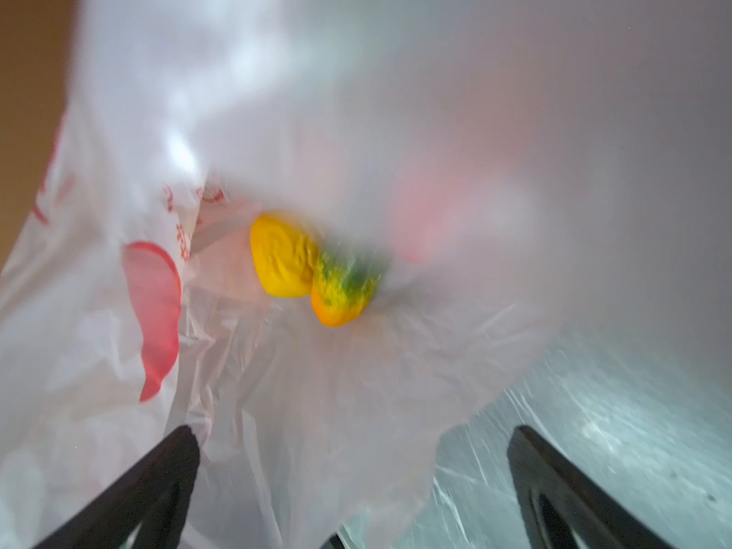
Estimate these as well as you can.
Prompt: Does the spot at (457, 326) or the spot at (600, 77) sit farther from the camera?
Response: the spot at (457, 326)

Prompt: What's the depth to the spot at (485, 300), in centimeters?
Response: 17.7 centimetres

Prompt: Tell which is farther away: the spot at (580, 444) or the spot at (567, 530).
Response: the spot at (580, 444)

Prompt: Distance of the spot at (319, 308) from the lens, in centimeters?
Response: 24.0 centimetres

